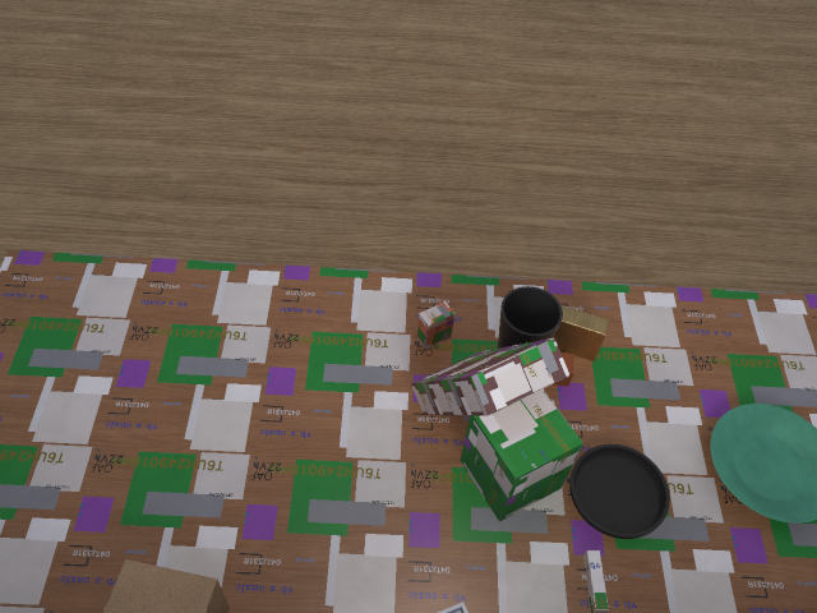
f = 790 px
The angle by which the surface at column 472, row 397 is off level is 89°.
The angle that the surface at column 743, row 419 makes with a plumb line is 63°.
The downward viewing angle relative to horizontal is 53°.
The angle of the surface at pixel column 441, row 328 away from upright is 0°.
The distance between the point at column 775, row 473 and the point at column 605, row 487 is 19.9 cm.
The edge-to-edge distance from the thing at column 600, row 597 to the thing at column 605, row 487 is 2.2 cm.
